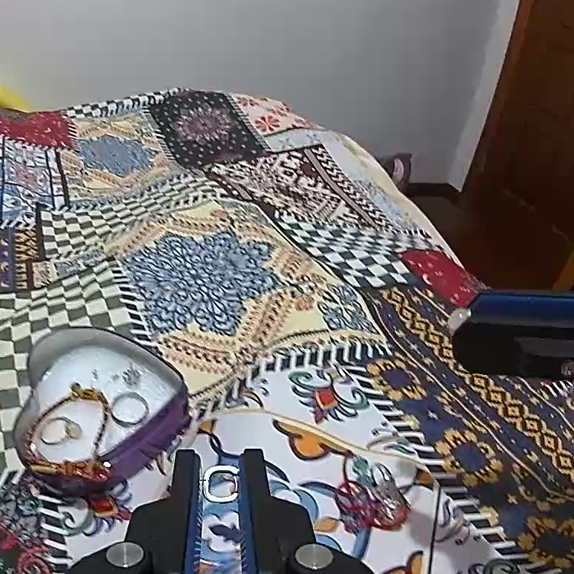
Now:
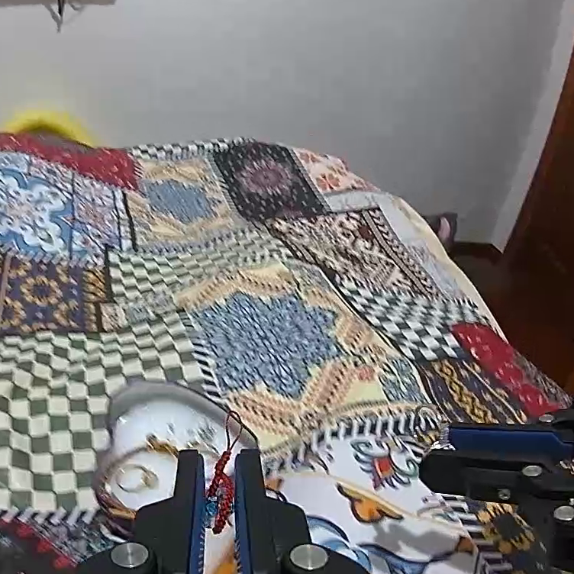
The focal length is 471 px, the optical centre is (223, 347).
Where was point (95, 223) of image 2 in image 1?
[26, 184]
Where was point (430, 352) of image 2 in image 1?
[377, 280]
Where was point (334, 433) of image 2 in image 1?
[270, 366]
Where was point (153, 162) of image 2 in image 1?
[88, 121]
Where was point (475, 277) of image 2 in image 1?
[430, 212]
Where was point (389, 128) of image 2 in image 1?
[336, 73]
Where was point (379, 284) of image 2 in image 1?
[323, 218]
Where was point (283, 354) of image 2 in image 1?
[216, 291]
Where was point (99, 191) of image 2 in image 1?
[31, 152]
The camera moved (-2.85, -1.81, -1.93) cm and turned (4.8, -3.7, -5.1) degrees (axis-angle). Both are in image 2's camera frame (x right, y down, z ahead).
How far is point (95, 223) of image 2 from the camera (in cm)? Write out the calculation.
In image 1: (26, 184)
Lens distortion: too large to triangulate
Estimated depth ≈ 56.8 cm
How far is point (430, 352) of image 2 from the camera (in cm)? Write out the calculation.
In image 1: (377, 280)
Lens distortion: too large to triangulate
Estimated depth ≈ 41.5 cm
